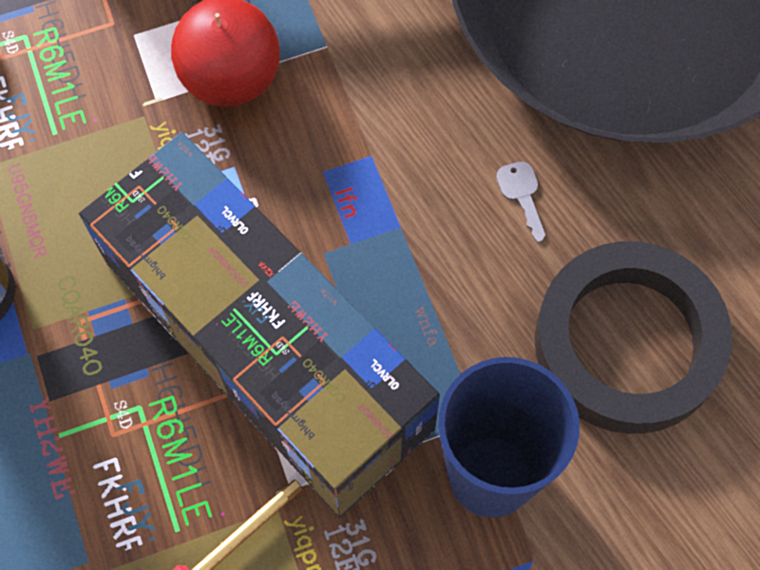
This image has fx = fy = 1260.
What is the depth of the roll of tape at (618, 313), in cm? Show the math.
Physical size ≈ 11.1 cm
Edge pixels: (576, 257), (693, 413)
Apparent size = sqrt((693 - 576)^2 + (413 - 257)^2) = 195 px
Depth = focal length * physical size / apparent size = 1260 * 11.1 / 195 = 71.7 cm
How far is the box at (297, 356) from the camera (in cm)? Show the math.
Physical size ≈ 21.9 cm
Edge pixels: (130, 173), (397, 465)
Apparent size = sqrt((397 - 130)^2 + (465 - 173)^2) = 396 px
Depth = focal length * physical size / apparent size = 1260 * 21.9 / 396 = 69.7 cm
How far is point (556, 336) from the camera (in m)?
0.72
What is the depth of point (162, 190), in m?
0.69
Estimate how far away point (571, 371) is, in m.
0.71
